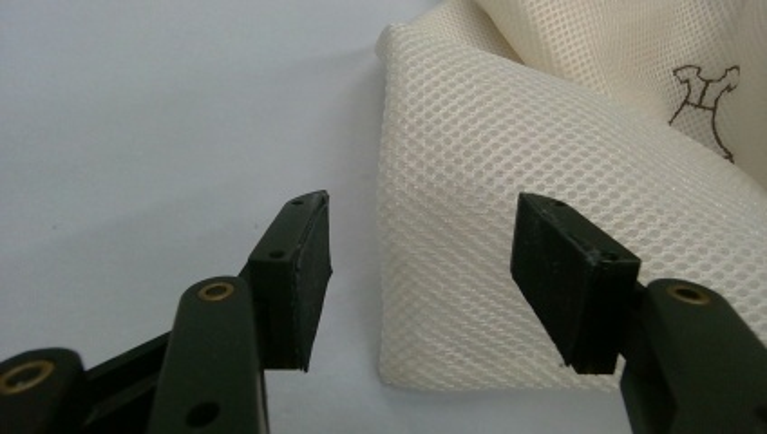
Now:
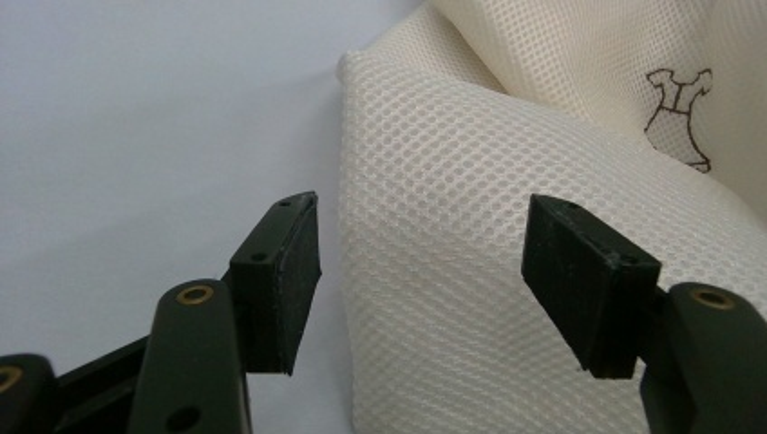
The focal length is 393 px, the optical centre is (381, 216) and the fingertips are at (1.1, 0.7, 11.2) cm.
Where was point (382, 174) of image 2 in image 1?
[422, 146]
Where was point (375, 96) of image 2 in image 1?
[416, 69]
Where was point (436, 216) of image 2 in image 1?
[465, 192]
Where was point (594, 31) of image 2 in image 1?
[624, 24]
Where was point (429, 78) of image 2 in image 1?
[470, 54]
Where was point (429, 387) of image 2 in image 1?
[454, 336]
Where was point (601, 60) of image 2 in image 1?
[629, 53]
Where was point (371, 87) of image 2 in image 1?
[412, 60]
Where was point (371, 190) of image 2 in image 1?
[411, 161]
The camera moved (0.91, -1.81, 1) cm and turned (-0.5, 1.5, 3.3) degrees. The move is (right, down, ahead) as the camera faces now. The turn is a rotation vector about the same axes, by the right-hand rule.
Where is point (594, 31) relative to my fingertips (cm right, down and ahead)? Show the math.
In image 1: (624, 24)
Lens distortion: small
Corrected for the turn = (624, 24) rotated by (0.5, -1.5, -3.3) degrees = (600, 9)
Parallax in y = 9 − 31 = -22 px
Pixels from centre = 9 − 216 = -207 px
Depth = (focal length × move down − pixels from centre × move ahead) / parallax = (393 × (-1.81) − (-207) × 1) / (-22) = (-711.33 − (-207)) / (-22) = -504.33 / (-22) = 22.9 cm
Right of the camera = (x − centre x) × depth / focal length = (594 − 381) × 22.9 / 393 = 12.4 cm
Down from the camera = (y − centre y) × depth / focal length = (31 − 216) × 22.9 / 393 = -10.8 cm
Offset = (right, down, depth) − fingertips = (12.4, -10.8, 22.9) − (1.1, 0.7, 11.2) = (11.3, -11.5, 11.7) cm
Between the fingers? no
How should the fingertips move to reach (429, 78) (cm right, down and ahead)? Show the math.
In image 1: (470, 54)
Lens distortion: small
Corrected for the turn = (470, 54) rotated by (0.5, -1.5, -3.3) degrees = (450, 46)
Parallax in y = 46 − 78 = -32 px
Pixels from centre = 46 − 216 = -170 px
Depth = (focal length × move down − pixels from centre × move ahead) / parallax = (393 × (-1.81) − (-170) × 1) / (-32) = (-711.33 − (-170)) / (-32) = -541.33 / (-32) = 16.9 cm
Right of the camera = (x − centre x) × depth / focal length = (429 − 381) × 16.9 / 393 = 2.1 cm
Down from the camera = (y − centre y) × depth / focal length = (78 − 216) × 16.9 / 393 = -5.9 cm
Offset = (right, down, depth) − fingertips = (2.1, -5.9, 16.9) − (1.1, 0.7, 11.2) = (1.0, -6.6, 5.7) cm
Between the fingers? no
